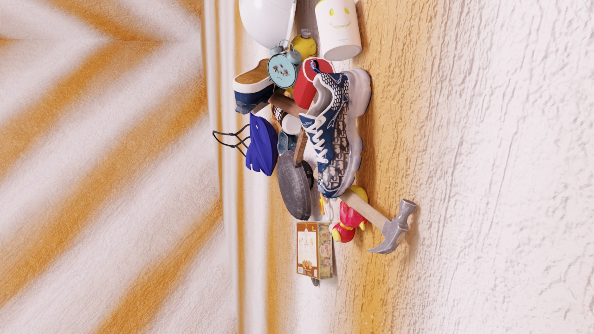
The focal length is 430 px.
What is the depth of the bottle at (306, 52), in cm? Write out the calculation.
Opposite edges: (298, 34), (292, 93)
Actual size parallel to the image plane: about 15.5 cm
Size in pixels = sqrt((298 - 292)^2 + (93 - 34)^2) = 59 px
Distance = focal length * actual size / size in pixels = 430 * 15.5 / 59 = 113.0 cm
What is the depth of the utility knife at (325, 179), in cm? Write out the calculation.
Opposite edges: (327, 153), (328, 198)
Actual size parallel to the image plane: about 11.5 cm
Size in pixels = sqrt((328 - 327)^2 + (198 - 153)^2) = 45 px
Distance = focal length * actual size / size in pixels = 430 * 11.5 / 45 = 109.9 cm
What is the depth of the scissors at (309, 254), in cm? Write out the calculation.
Opposite edges: (311, 224), (315, 286)
Actual size parallel to the image plane: about 17.9 cm
Size in pixels = sqrt((315 - 311)^2 + (286 - 224)^2) = 62 px
Distance = focal length * actual size / size in pixels = 430 * 17.9 / 62 = 124.1 cm
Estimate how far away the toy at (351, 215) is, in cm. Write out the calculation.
Opposite edges: (360, 187), (342, 242)
Actual size parallel to the image plane: about 12.5 cm
Size in pixels = sqrt((360 - 342)^2 + (242 - 187)^2) = 58 px
Distance = focal length * actual size / size in pixels = 430 * 12.5 / 58 = 92.7 cm
